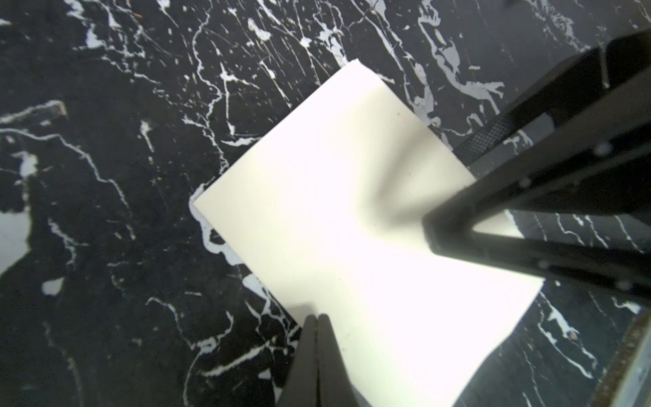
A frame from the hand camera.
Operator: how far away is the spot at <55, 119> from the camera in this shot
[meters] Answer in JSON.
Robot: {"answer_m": 0.091}
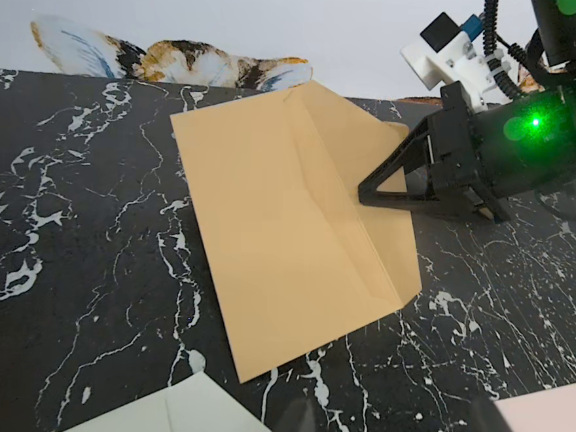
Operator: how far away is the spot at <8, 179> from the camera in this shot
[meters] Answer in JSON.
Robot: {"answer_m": 0.385}
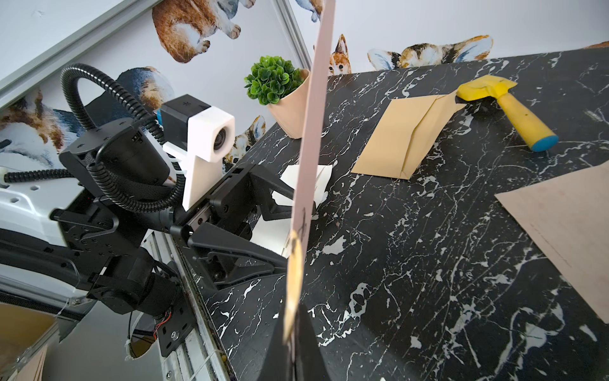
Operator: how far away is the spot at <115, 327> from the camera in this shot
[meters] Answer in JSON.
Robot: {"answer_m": 0.469}
